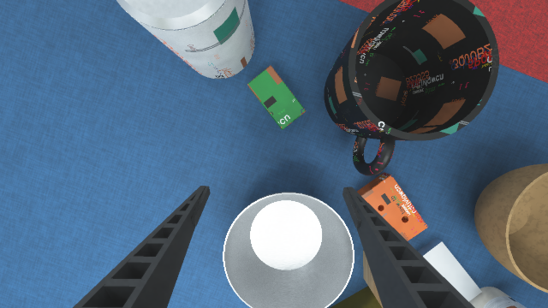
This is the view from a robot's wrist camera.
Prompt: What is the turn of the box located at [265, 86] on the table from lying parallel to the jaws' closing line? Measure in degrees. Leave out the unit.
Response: 51

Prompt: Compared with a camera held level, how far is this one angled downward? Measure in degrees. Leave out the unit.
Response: 86

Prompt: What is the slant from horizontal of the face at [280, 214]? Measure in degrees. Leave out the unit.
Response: 0

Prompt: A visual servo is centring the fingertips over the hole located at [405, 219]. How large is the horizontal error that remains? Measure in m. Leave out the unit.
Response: 0.137

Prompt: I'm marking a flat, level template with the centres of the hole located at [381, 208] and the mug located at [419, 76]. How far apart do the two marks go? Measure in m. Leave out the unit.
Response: 0.116

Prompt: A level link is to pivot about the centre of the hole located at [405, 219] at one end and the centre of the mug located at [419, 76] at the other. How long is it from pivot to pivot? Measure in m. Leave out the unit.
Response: 0.131

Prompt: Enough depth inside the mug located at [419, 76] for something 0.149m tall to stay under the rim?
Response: Nope

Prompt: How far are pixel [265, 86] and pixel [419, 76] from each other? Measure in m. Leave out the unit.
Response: 0.143

